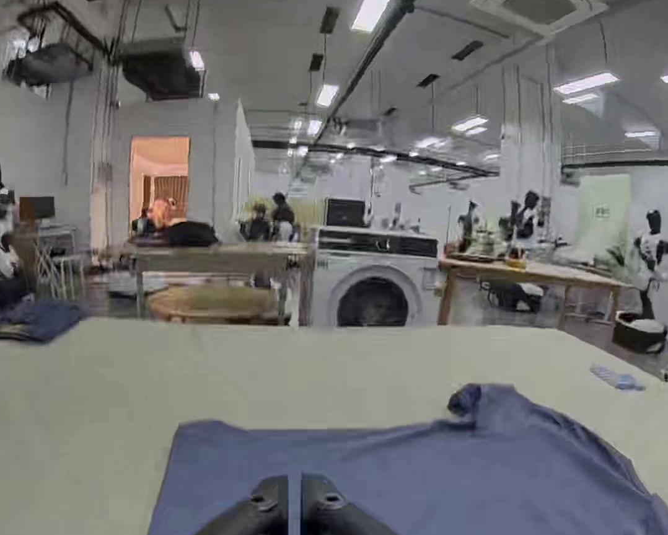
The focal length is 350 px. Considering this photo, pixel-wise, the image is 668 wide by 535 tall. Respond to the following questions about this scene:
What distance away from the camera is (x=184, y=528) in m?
0.259

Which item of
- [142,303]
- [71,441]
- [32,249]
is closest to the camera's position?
[71,441]

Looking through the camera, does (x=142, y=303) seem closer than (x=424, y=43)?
Yes

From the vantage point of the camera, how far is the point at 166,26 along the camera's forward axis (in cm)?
601.7

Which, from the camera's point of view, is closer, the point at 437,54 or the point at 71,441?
the point at 71,441

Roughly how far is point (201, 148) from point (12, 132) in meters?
3.265

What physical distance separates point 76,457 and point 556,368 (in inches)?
41.62

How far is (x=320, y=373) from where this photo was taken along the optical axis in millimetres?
693

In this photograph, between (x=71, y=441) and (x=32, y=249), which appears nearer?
(x=71, y=441)

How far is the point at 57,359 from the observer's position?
58.5 centimetres

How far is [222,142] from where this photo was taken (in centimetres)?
596.6

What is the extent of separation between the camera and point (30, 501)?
22.4 centimetres

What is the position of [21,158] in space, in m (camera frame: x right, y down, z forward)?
(-4.575, -1.898, 3.778)

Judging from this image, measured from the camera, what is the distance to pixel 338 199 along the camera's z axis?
818.3 centimetres

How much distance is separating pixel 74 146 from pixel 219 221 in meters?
2.972

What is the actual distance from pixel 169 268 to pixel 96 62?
563.8cm

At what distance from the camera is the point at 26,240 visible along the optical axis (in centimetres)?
323.6

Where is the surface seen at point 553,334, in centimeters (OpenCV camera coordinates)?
(84.9, 22.2, 118.2)

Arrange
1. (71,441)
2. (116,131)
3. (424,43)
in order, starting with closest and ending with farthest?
(71,441), (116,131), (424,43)

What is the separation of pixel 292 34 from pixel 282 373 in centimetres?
832.7

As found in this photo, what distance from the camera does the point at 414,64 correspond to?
8.194 meters

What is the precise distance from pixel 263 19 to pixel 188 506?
818.3cm

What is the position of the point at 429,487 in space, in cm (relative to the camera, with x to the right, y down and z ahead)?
(12.3, 25.9, 36.1)
